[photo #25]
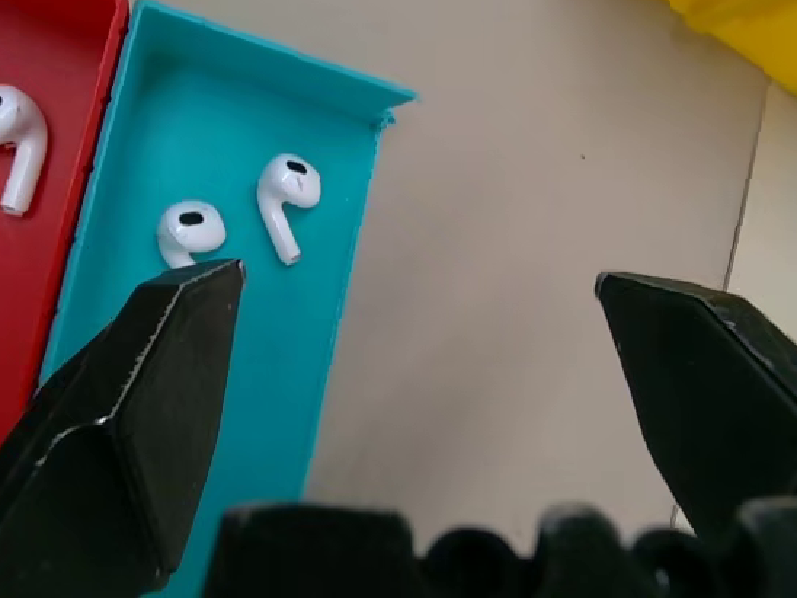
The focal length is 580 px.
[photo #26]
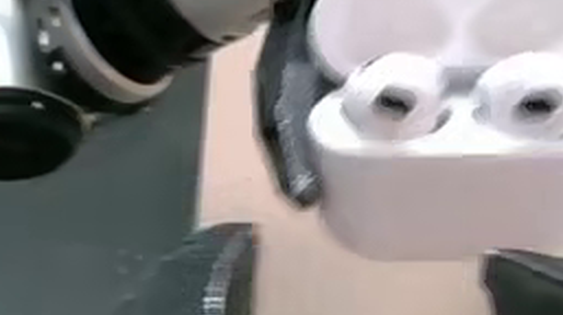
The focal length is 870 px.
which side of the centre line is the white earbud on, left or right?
right
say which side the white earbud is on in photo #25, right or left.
left
